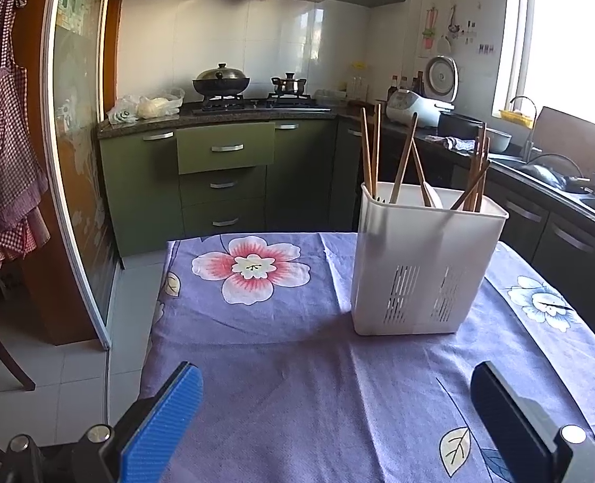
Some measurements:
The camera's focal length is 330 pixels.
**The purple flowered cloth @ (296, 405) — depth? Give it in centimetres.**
The camera is 26.2 cm from the purple flowered cloth @ (296, 405).

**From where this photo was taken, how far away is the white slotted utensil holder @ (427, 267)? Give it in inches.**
Around 11.6 in.

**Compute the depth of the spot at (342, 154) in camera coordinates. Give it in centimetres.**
Looks like 172.7 cm.

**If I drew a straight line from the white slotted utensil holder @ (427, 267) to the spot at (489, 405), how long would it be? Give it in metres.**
Around 0.225 m.

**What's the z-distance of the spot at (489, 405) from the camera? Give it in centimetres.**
Roughly 8.1 cm.

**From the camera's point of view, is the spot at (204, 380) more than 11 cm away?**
yes

